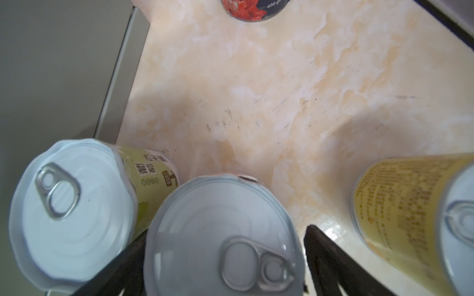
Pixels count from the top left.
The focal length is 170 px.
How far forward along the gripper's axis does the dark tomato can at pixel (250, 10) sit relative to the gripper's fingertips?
That'd be 11.8 centimeters.
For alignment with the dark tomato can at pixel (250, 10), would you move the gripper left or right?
Right, that's it.
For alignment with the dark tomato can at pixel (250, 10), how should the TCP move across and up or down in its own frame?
Move 2.1 centimeters to the right and 11.7 centimeters up.
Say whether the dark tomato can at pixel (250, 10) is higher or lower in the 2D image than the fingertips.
In the 2D image, the dark tomato can at pixel (250, 10) appears higher than the fingertips.
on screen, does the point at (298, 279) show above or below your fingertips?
The point at (298, 279) appears below the fingertips in the frame.
